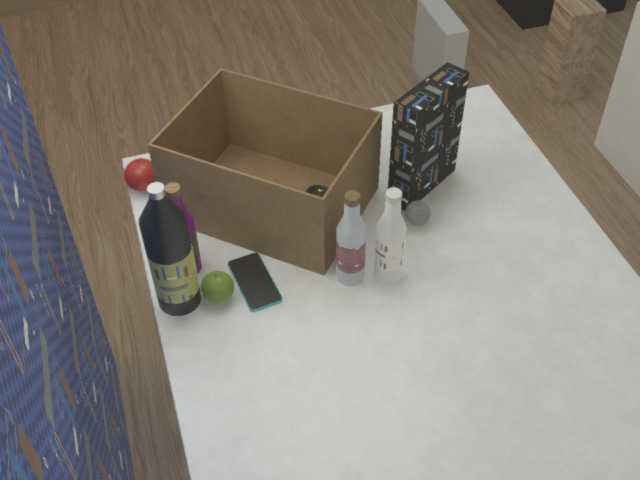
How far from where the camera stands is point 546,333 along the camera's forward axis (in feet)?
5.133

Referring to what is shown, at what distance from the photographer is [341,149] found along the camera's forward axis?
182.1 centimetres

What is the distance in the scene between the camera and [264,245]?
1.694 meters

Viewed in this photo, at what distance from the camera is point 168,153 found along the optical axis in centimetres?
162.5

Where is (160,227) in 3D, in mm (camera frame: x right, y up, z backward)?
(-287, 23, -1431)

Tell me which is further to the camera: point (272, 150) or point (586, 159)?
point (586, 159)

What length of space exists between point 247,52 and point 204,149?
194.6 centimetres

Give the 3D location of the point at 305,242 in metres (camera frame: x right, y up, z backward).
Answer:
(-0.030, -0.005, -1.626)

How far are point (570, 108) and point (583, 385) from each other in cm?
213.8

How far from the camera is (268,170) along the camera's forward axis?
1903mm

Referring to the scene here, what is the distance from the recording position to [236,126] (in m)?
1.922

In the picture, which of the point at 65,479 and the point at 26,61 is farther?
the point at 26,61

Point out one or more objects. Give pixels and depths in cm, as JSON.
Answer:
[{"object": "ball", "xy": [418, 213], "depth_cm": 173.2}]

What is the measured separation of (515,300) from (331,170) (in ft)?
1.762

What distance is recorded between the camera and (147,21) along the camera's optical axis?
3884 millimetres

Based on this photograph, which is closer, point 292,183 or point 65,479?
point 65,479

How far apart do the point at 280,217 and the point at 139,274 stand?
4.189 ft

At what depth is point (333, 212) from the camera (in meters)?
1.596
